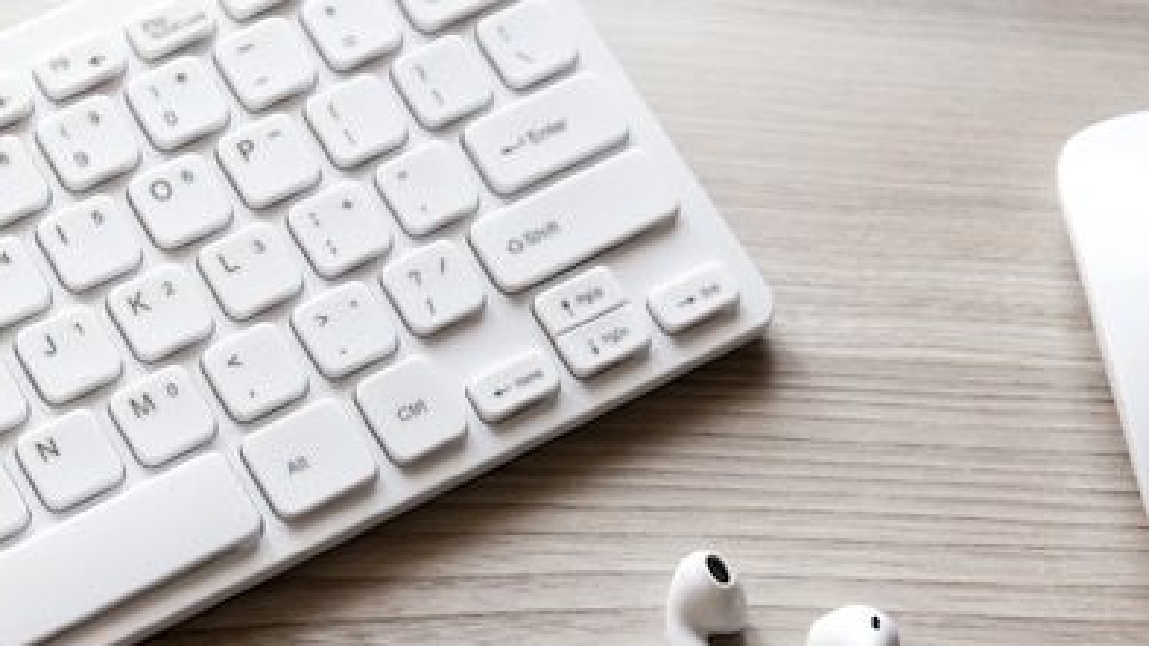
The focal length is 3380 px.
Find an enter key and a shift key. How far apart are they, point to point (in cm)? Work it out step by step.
Enter key: at (545, 135), depth ≈ 62.2 cm
Shift key: at (574, 220), depth ≈ 61.6 cm
Gap in the image plane ≈ 1.7 cm
Depth gap = 62.2 − 61.6 = 0.6 cm
Straight-line distance = √(gap in the image plane² + depth gap²) = √(1.7² + 0.6²) = 1.8 cm
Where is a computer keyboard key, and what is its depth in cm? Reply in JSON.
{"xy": [13, 600], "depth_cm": 58.0}
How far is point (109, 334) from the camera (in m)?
0.598
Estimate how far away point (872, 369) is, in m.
0.627
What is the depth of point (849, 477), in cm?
61.7
